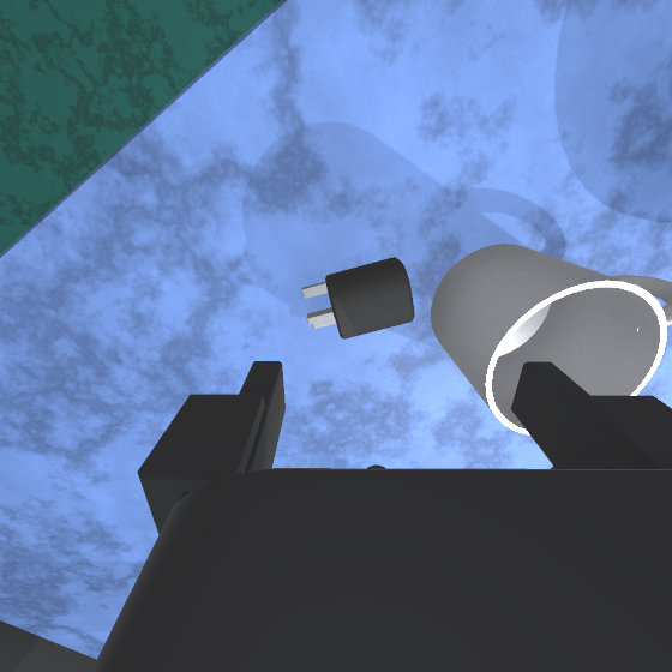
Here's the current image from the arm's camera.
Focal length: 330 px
- Quick one: depth of the charger at [364, 299]? Tell me briefly.
- 18.6 centimetres, roughly.
- Judging by depth only, is the spot at pixel [15, 327] nearer to the viewer than the spot at pixel [22, 81]? True or false?
- true
- Could you figure out which of the spot at pixel [241, 19] and the mug at [562, 334] is farther away? Tell me briefly.
- the spot at pixel [241, 19]
- What's the as-the-crow-flies distance from the spot at pixel [613, 183] to the spot at pixel [228, 334]? Tell me briefly.
- 26.2 centimetres
